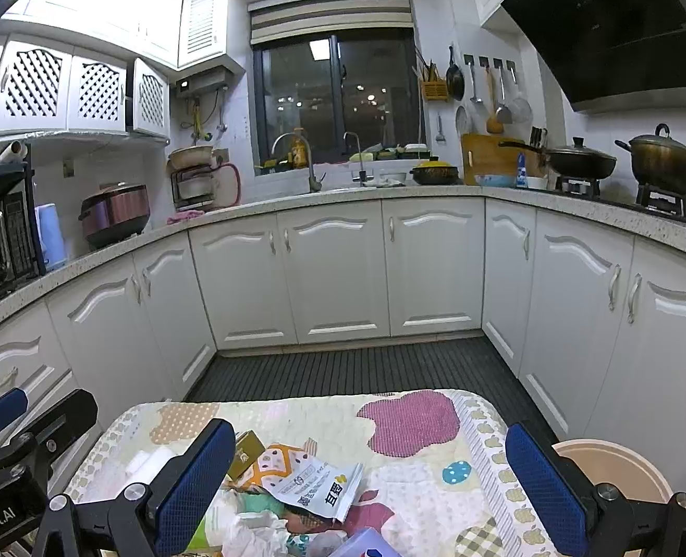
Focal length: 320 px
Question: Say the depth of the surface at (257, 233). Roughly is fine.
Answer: 1.4 m

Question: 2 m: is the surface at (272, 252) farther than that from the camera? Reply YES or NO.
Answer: NO

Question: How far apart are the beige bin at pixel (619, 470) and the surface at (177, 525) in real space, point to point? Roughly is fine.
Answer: 0.5 m

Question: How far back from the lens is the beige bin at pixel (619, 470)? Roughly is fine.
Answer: 0.3 m

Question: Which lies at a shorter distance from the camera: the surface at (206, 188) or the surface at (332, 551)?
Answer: the surface at (332, 551)

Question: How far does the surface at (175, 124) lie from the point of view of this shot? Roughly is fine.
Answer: 1.7 m

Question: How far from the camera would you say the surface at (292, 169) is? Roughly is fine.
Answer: 1.9 m

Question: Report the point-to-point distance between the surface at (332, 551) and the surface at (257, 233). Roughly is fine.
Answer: 1.4 m

